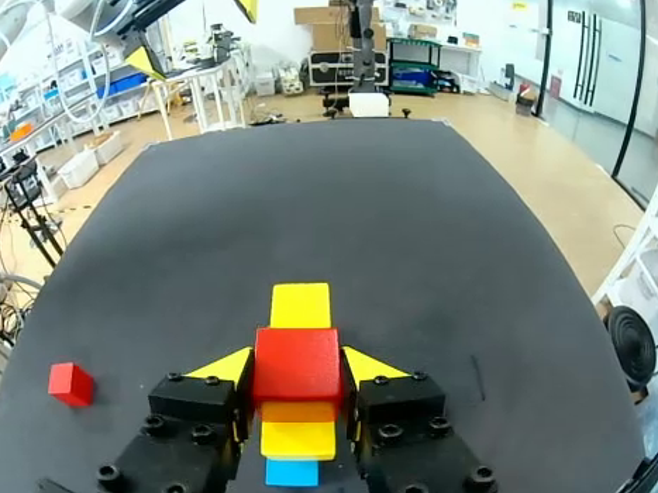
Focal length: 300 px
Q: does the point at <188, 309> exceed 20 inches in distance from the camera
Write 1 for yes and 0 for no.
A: 0
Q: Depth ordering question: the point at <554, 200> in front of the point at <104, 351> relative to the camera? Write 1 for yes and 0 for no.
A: 0
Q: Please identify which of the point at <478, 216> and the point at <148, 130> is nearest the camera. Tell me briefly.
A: The point at <478, 216> is closest.
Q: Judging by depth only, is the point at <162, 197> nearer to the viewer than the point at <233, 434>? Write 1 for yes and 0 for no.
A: 0
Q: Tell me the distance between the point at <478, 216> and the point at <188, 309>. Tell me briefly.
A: Approximately 13.6 inches.
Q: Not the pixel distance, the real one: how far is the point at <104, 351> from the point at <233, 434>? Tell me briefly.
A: Around 9.5 inches, point to point.
